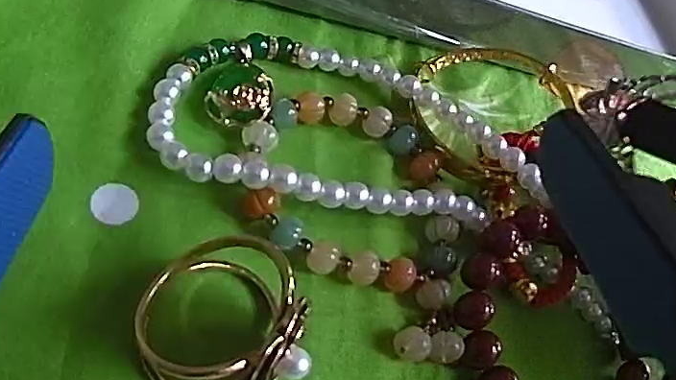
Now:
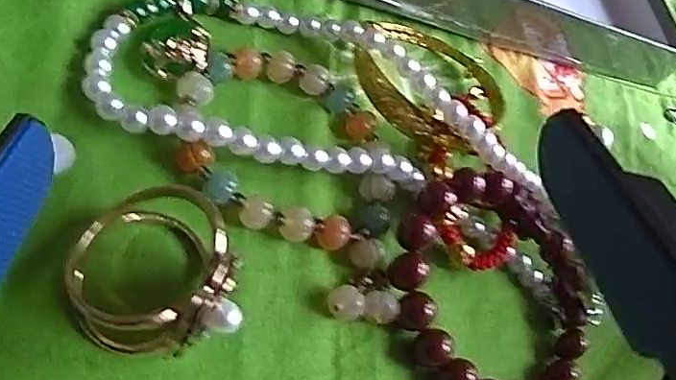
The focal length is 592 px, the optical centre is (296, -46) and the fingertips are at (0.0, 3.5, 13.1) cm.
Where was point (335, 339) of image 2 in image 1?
out of view
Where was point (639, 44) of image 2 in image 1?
out of view
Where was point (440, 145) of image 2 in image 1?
[503, 182]
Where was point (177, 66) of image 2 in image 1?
[242, 114]
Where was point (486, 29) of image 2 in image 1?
[544, 63]
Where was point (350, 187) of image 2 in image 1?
[416, 229]
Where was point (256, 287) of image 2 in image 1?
[324, 331]
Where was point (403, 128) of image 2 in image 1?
[466, 167]
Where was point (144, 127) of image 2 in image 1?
[210, 176]
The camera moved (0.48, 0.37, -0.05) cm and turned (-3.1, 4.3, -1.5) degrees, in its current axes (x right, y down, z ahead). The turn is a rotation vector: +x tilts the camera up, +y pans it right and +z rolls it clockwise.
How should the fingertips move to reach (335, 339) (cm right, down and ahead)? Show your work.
Match in image 1: out of view, so can't triangulate
Estimated depth ~ 13.0 cm
Right of the camera ~ 1.0 cm
Down from the camera ~ 10.0 cm
Offset = (right, down, depth) - fingertips = (1.0, 10.0, 13.0) - (0.0, 3.5, 13.1) = (1.0, 6.5, -0.1) cm
Between the fingers? no
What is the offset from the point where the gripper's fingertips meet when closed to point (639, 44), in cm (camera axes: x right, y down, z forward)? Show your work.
Match in image 1: out of view, so can't triangulate
Estimated depth ~ 25.9 cm
Right of the camera ~ 17.2 cm
Down from the camera ~ 4.5 cm
Offset = (right, down, depth) - fingertips = (17.2, 4.5, 25.9) - (0.0, 3.5, 13.1) = (17.2, 1.0, 12.8) cm
Between the fingers? no
